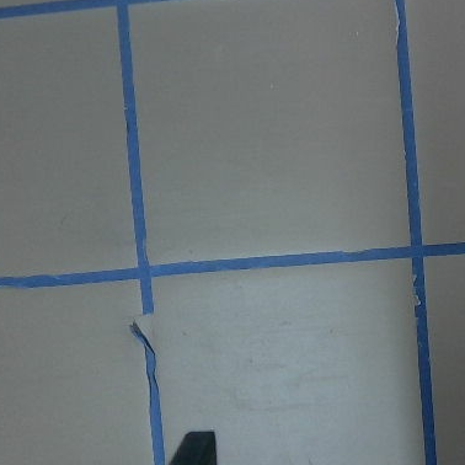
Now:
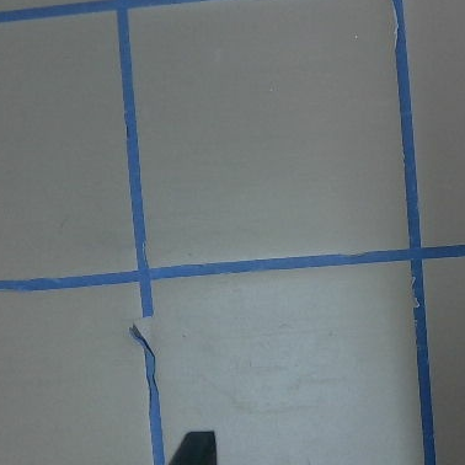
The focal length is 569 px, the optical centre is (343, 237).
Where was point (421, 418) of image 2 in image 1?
[422, 416]
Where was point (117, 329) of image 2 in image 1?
[117, 326]
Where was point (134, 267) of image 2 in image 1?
[134, 264]
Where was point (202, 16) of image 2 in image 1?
[202, 13]
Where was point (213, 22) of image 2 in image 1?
[213, 19]
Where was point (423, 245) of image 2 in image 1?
[424, 242]
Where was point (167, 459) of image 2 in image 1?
[168, 458]
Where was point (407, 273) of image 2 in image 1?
[408, 271]
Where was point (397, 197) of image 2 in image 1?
[398, 194]
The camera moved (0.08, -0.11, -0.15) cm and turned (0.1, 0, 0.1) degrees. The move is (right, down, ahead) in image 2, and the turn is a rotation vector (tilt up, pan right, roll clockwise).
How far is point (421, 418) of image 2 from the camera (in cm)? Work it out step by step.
In image 1: (422, 416)
Lens distortion: small
Without the rotation = (422, 416) rotated by (-0.1, 0, -0.1) degrees = (422, 417)
Disparity in x = 422 - 421 = 1 px, too small to triangulate
Depth ≈ 49.7 cm
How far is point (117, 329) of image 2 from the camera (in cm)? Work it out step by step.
In image 1: (117, 326)
Lens distortion: small
Without the rotation = (117, 326) rotated by (-0.1, 0, -0.1) degrees = (117, 327)
Disparity in y = 327 - 329 = -2 px, too small to triangulate
Depth ≈ 50.8 cm
